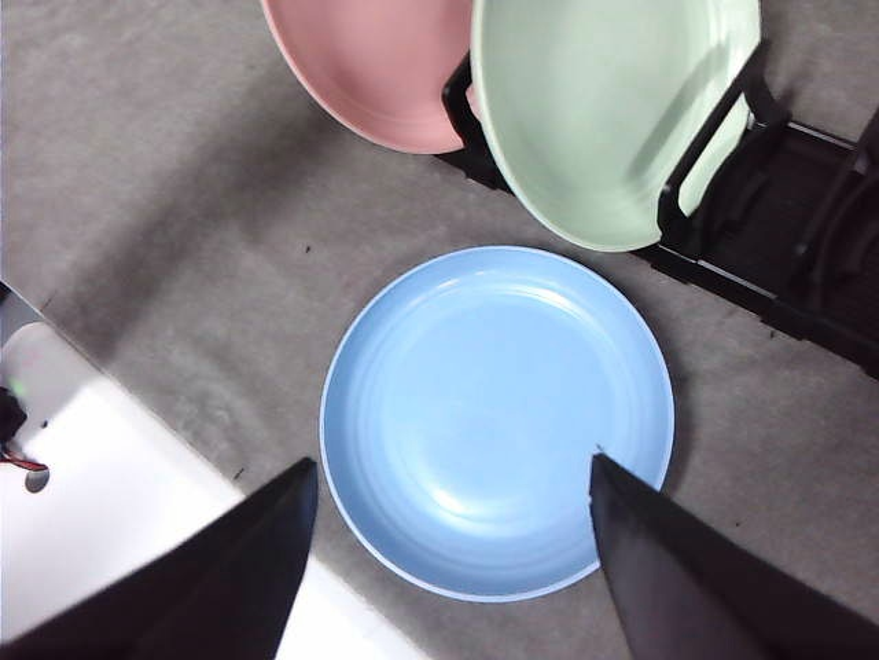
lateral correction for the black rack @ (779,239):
Right 7.4 inches.
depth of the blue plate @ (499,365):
14.7 inches.
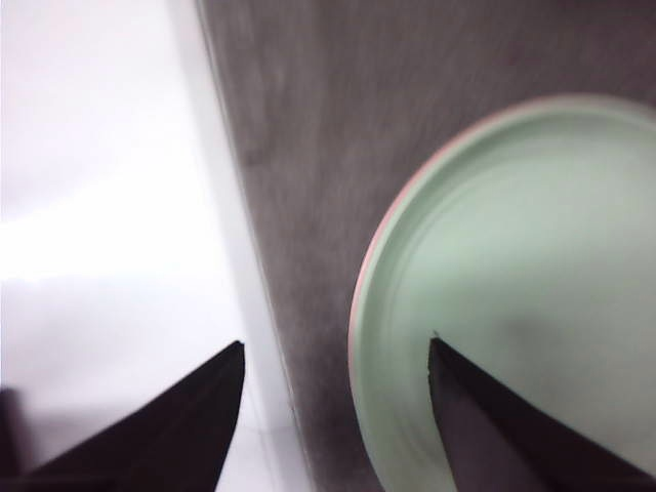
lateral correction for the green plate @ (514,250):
Right 3.3 inches.
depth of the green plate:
8.7 inches.
